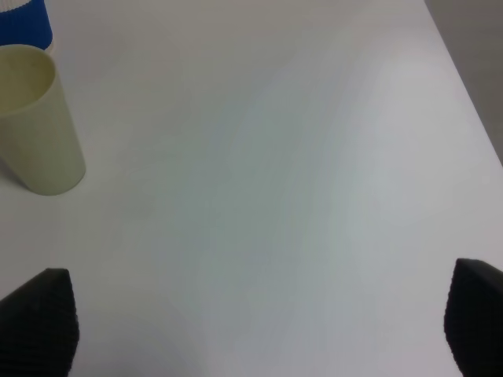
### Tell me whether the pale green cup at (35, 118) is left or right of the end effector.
My answer: left.

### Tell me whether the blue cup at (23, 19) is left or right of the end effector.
My answer: left.

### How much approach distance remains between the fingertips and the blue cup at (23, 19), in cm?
36.1cm forward.

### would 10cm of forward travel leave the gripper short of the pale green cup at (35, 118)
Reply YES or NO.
YES.

